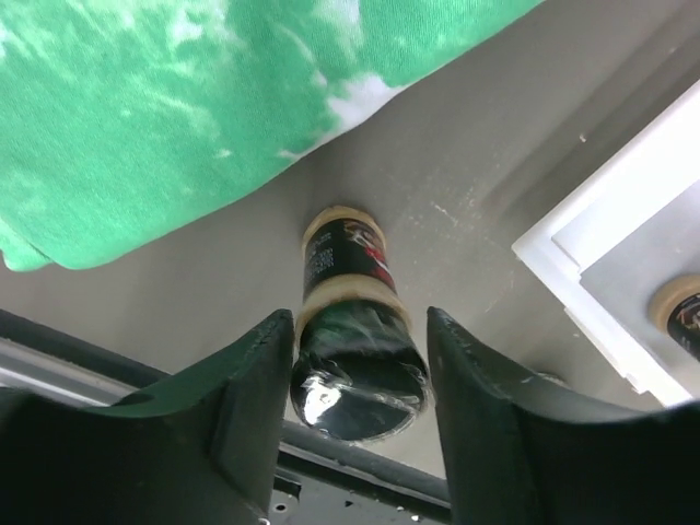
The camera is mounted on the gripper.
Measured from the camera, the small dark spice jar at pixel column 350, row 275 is 14.5 cm away.
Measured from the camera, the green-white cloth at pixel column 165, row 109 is 15.2 cm away.
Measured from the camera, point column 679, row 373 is 27.5 cm away.
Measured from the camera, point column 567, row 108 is 19.4 cm away.
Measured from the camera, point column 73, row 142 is 15.0 cm away.
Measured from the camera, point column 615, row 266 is 23.4 cm away.
